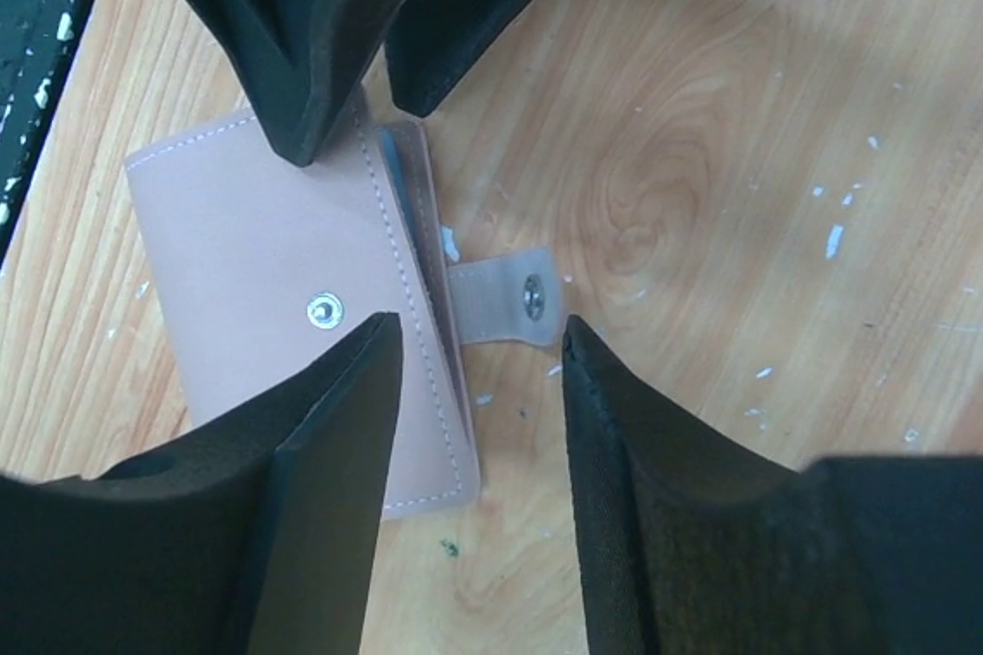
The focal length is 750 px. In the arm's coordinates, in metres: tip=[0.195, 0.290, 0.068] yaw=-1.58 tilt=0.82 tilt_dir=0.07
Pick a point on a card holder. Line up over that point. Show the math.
Card holder: pixel (289, 249)
Going straight down, the gripper lands at: (498, 298)
Gap right in the picture ≈ -0.048 m
Gap up in the picture ≈ 0.015 m
Picture right, in the arm's axes = (cos(yaw), sin(yaw)) = (cos(-1.58), sin(-1.58)) = (-0.009, -1.000)
Picture up, in the arm's axes = (-sin(yaw), cos(yaw)) = (1.000, -0.009)
Move = gap right * picture right + gap up * picture up = -0.048 * (-0.009, -1.000) + 0.015 * (1.000, -0.009) = (0.015, 0.048) m
New position = tip + move = (0.195, 0.290) + (0.015, 0.048) = (0.210, 0.338) m
Length of the move = sqrt(0.015^2 + 0.048^2) = 0.050 m
Lined up before moving (within 0.02 m)? 0.050 >= 0.02, so no
